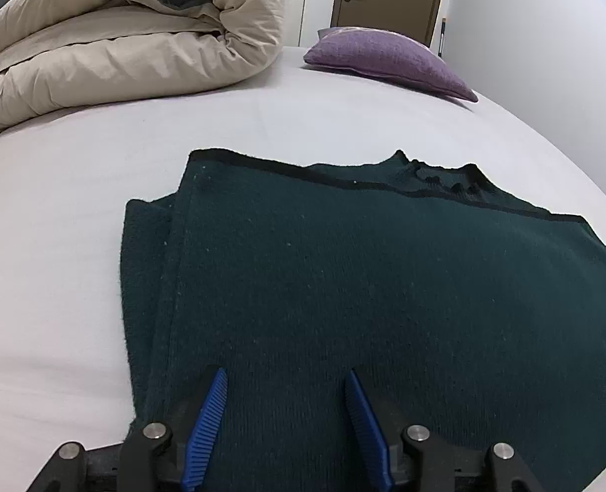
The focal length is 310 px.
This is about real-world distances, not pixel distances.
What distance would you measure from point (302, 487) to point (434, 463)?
0.200 feet

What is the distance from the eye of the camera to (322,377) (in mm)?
121

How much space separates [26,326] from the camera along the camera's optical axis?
120mm

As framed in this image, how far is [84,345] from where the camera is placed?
0.122 meters

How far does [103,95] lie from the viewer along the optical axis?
38.5cm

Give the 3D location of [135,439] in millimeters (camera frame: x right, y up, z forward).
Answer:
(-45, -50, 60)

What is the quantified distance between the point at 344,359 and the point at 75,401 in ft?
0.432

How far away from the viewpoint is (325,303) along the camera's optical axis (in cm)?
14.5

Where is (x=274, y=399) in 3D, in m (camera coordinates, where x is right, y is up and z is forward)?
(-0.011, -0.062, 0.112)

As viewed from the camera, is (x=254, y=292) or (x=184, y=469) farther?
(x=254, y=292)

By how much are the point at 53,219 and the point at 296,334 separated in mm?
220

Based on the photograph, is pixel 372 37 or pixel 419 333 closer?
pixel 419 333

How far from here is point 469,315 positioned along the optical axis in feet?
0.515

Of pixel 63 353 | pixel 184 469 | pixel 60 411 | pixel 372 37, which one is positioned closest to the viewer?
pixel 184 469

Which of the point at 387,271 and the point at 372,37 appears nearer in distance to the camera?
the point at 387,271

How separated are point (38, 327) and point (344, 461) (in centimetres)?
17.9

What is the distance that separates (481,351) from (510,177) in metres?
0.354

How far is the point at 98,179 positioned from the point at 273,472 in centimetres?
27.5

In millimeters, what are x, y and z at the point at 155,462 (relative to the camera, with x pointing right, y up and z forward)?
(-36, -52, 54)

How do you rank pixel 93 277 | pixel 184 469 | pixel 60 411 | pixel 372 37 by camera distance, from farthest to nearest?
1. pixel 372 37
2. pixel 93 277
3. pixel 60 411
4. pixel 184 469

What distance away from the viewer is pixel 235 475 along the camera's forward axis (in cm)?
9.0

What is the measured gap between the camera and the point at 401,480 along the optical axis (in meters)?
0.056

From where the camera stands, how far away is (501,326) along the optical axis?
0.521 feet
